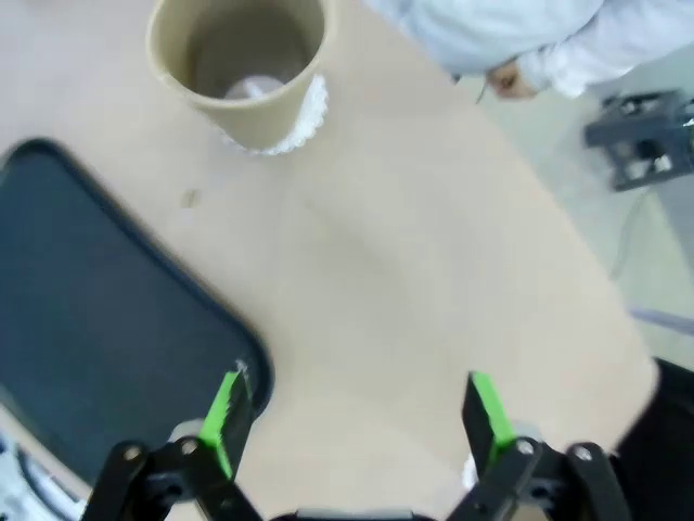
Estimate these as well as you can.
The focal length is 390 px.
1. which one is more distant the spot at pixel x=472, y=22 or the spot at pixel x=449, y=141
spot at pixel x=472, y=22
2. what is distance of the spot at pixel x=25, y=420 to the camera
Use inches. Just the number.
11
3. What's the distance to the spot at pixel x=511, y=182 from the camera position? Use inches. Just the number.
14
